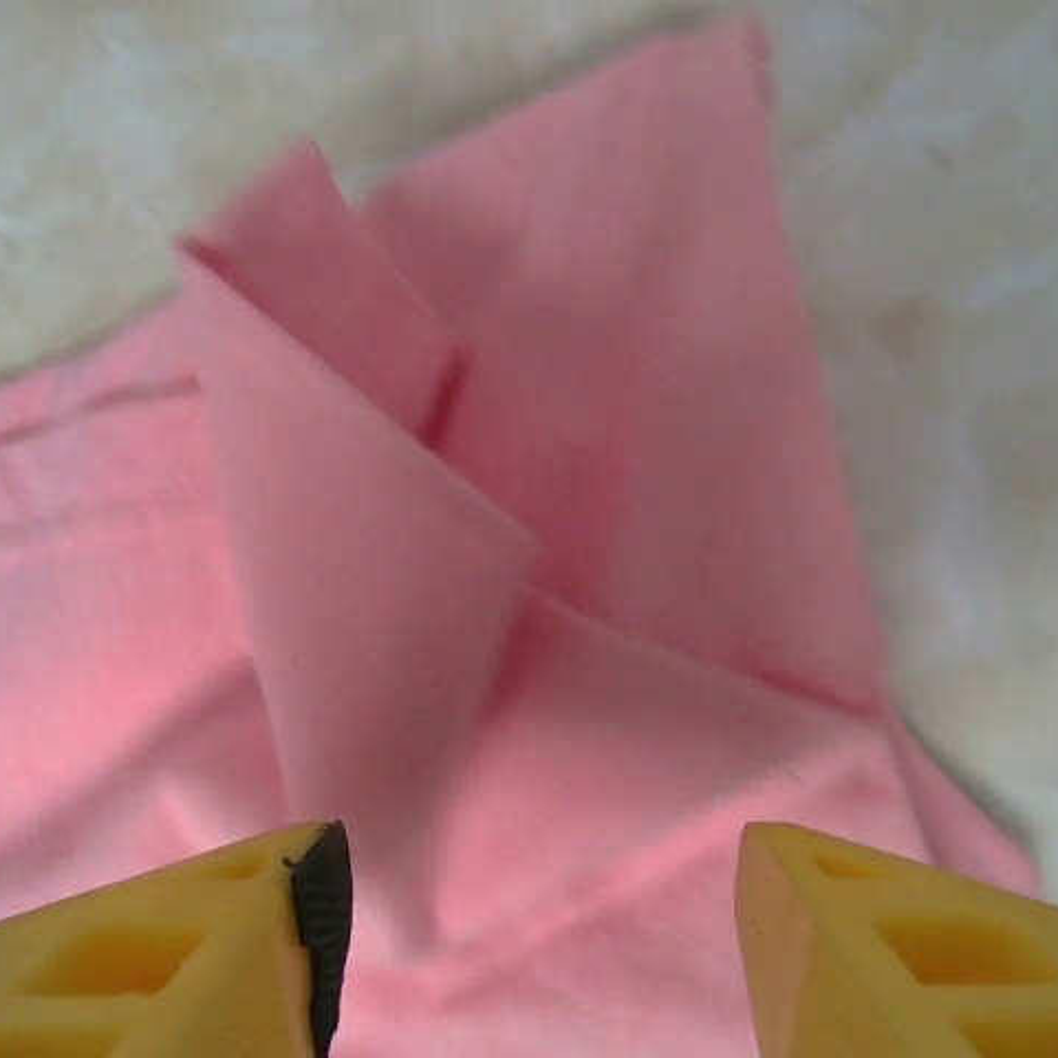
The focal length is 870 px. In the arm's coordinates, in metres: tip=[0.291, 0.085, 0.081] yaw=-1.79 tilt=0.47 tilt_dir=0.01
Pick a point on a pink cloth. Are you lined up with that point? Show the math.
Pink cloth: at (679, 688)
Spot straight below the gripper: (582, 725)
Offset right in the picture ≈ 0.017 m
Offset up in the picture ≈ 0.009 m
Picture right, in the arm's axes = (cos(yaw), sin(yaw)) = (cos(-1.79), sin(-1.79)) = (-0.217, -0.976)
Picture up, in the arm's axes = (-sin(yaw), cos(yaw)) = (0.976, -0.217)
Move = offset right × picture right + offset up × picture up = 0.017 × (-0.217, -0.976) + 0.009 × (0.976, -0.217) = (0.005, -0.019) m
New position = tip + move = (0.291, 0.085) + (0.005, -0.019) = (0.296, 0.066) m
Distance to move = √(0.005² + (-0.019)²) = 0.01965 m
Lined up (within 0.02 m)? 0.01965 < 0.02, so yes
